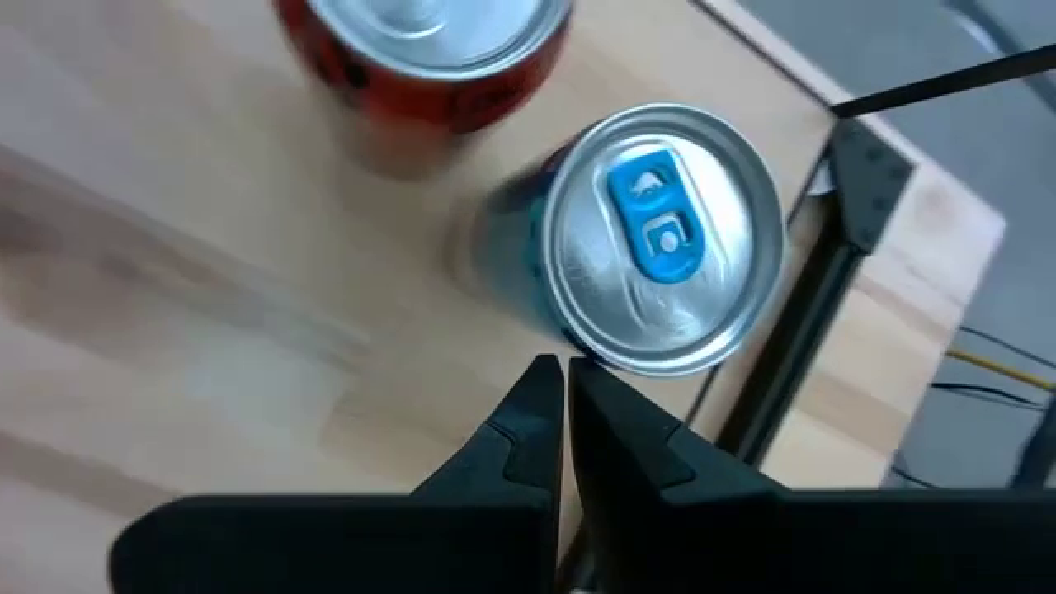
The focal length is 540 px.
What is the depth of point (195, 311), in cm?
24.5
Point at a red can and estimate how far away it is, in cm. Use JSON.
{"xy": [426, 48], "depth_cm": 10.1}
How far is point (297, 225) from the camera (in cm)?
21.1
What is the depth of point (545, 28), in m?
0.106
